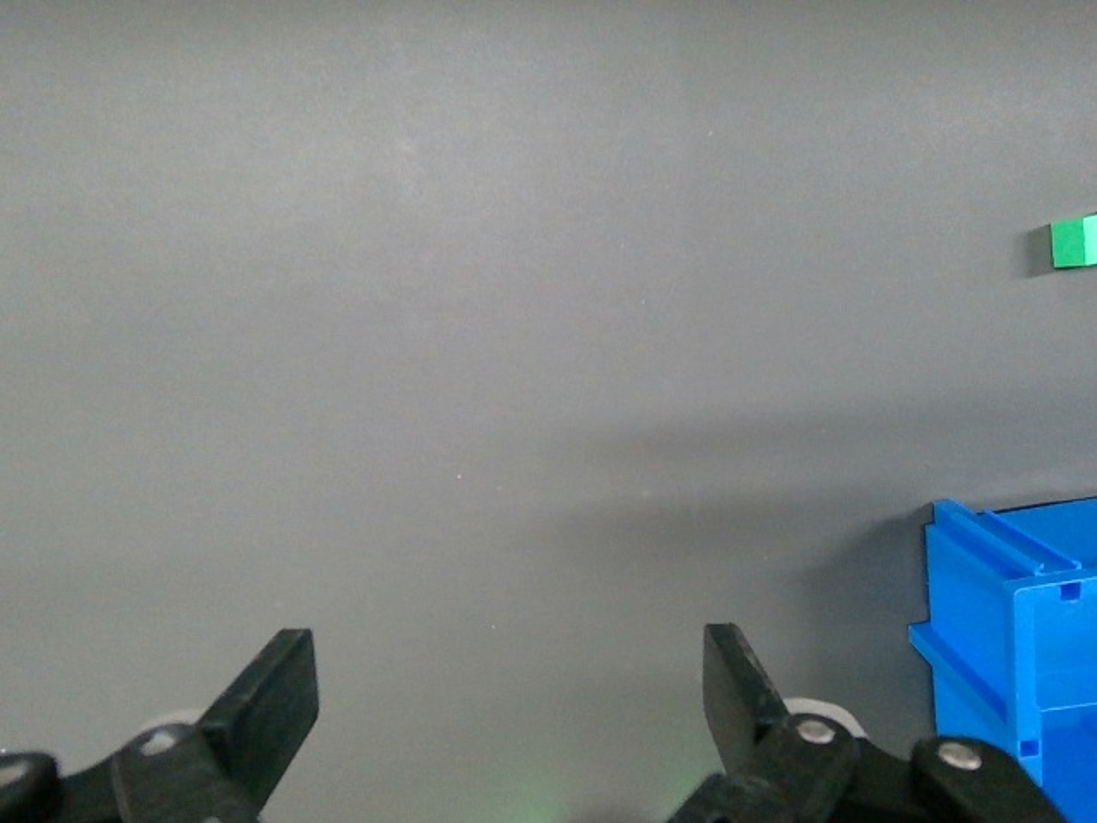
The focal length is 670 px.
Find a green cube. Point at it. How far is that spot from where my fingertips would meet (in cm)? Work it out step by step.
Where the fingertips would meet: pixel (512, 670), depth ≈ 16.4 cm
Green cube: pixel (1072, 235), depth ≈ 50.5 cm
Forward = object depth − fingertip depth = 50.5 − 16.4 = 34.1 cm
Right of the fingertips ≈ 40.8 cm
Down from the fingertips ≈ -20.3 cm
Distance = √(forward² + right² + down²) = √(34.1² + 40.8² + (-20.3)²) = 56.9 cm
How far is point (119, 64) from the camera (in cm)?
49.8
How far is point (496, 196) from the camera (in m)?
0.515
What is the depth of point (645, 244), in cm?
52.2
